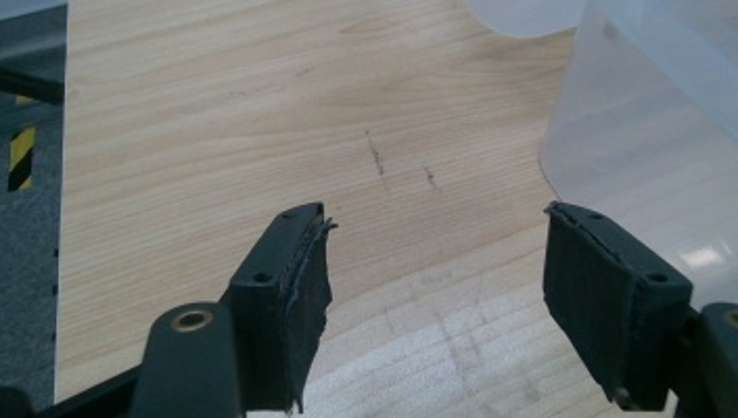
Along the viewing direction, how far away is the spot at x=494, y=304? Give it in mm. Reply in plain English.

It's 178 mm away.

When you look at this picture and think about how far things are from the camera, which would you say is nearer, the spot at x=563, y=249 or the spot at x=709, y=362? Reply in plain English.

The spot at x=709, y=362 is in front.

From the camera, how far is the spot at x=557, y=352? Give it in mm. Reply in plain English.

About 166 mm.

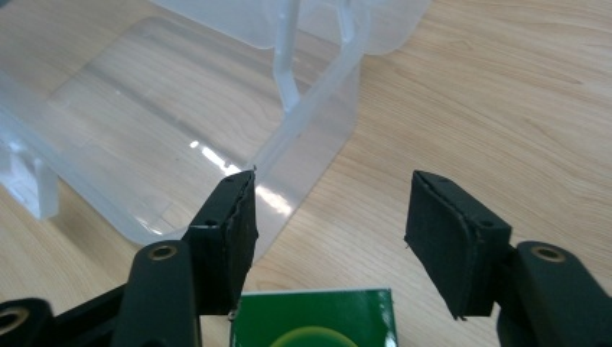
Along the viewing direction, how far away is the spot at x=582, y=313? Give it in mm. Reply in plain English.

It's 51 mm away.

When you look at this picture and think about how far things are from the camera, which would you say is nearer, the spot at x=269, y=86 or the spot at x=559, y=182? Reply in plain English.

The spot at x=559, y=182 is in front.

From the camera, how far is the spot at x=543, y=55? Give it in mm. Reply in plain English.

About 279 mm.

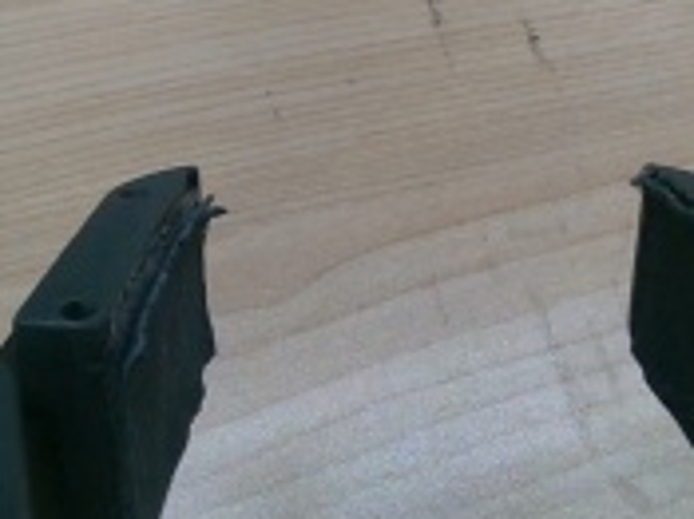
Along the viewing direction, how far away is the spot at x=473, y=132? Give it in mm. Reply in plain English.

It's 191 mm away.

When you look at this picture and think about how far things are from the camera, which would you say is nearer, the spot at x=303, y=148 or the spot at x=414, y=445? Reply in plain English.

The spot at x=414, y=445 is in front.

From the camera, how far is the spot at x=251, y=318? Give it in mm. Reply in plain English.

About 174 mm.

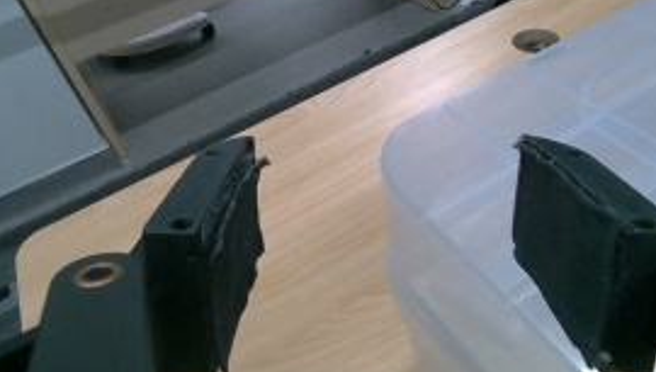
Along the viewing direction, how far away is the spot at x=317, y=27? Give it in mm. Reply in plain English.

It's 1854 mm away.

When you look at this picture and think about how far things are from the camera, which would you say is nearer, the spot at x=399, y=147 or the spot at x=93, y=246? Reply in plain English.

The spot at x=399, y=147 is in front.

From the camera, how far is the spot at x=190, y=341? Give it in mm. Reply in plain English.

About 77 mm.

